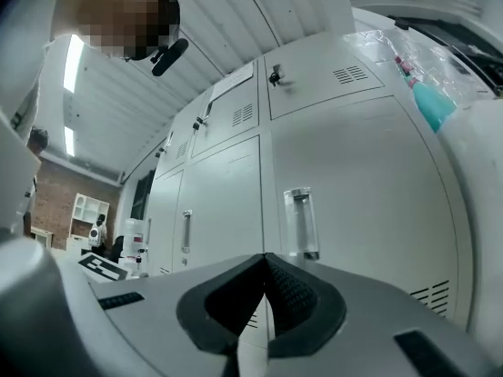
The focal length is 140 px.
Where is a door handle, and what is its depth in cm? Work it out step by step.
Location: (301, 223)
Edges: (287, 225), (315, 222)
Size in the image = sqrt((315 - 287)^2 + (225 - 222)^2) = 28 px
True size: about 4.2 cm
Distance from the camera = focal length * true size / size in the image = 140 * 4.2 / 28 = 21.0 cm
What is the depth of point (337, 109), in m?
0.225
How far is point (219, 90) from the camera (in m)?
0.499
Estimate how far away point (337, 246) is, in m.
0.165
